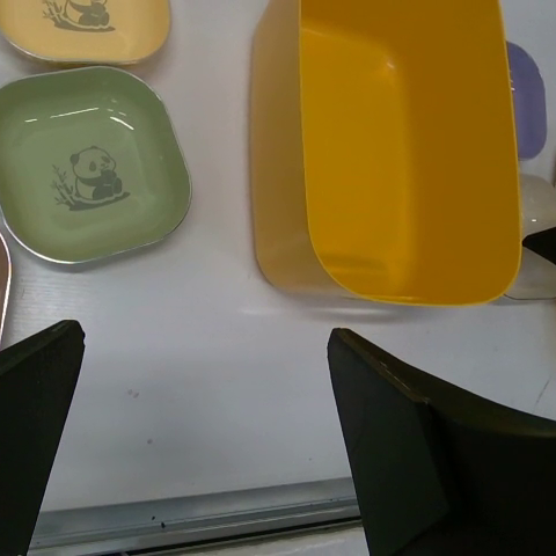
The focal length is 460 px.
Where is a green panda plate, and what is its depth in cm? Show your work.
Location: (83, 159)
Opposite edges: (54, 73), (114, 253)
Apparent size = sqrt((114 - 54)^2 + (253 - 73)^2) = 190 px
Physical size ≈ 14.2 cm
Distance from the camera = focal length * physical size / apparent size = 460 * 14.2 / 190 = 34.4 cm
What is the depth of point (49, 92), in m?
0.35
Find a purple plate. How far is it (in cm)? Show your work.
Location: (528, 89)
Opposite edges: (524, 49), (535, 157)
Apparent size = sqrt((535 - 524)^2 + (157 - 49)^2) = 109 px
Physical size ≈ 13.3 cm
Distance from the camera = focal length * physical size / apparent size = 460 * 13.3 / 109 = 56.1 cm
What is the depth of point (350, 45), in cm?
47.8
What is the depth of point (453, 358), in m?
0.48
